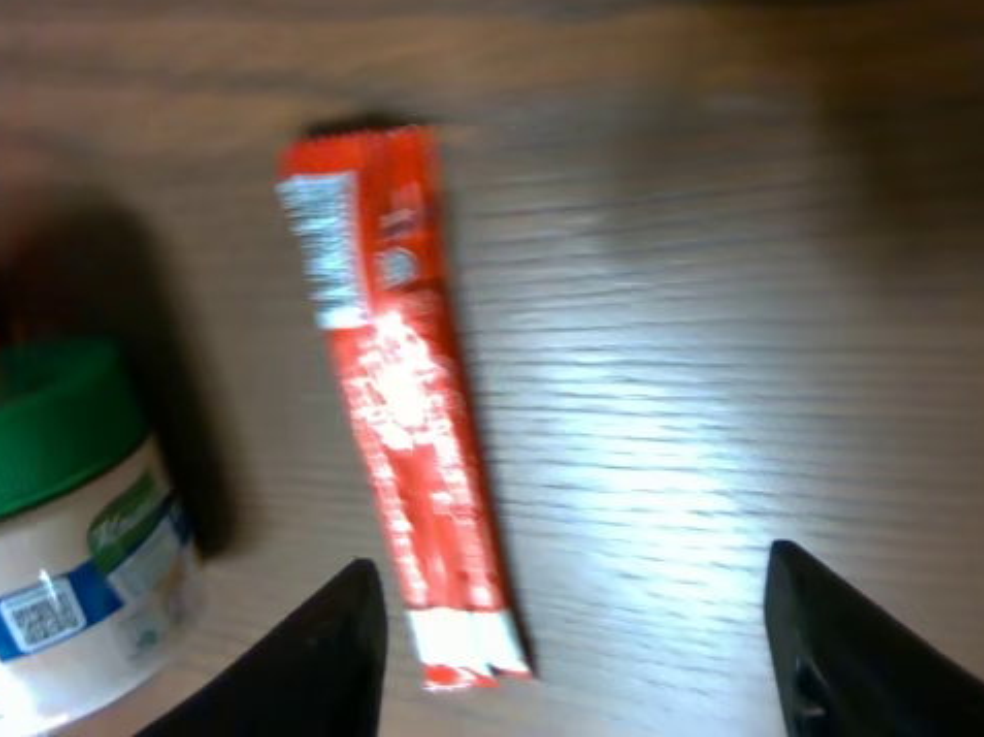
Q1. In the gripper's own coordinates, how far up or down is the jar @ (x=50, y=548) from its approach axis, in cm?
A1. down by 3.0 cm

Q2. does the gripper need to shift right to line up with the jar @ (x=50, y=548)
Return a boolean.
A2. false

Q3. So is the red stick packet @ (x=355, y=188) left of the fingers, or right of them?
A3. left

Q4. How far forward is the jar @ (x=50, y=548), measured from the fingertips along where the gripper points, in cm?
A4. 4.7 cm

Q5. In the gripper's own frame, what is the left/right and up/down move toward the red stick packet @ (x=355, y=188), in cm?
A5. left by 4.2 cm, up by 4.7 cm

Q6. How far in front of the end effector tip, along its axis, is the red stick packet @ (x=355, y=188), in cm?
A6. 6.7 cm

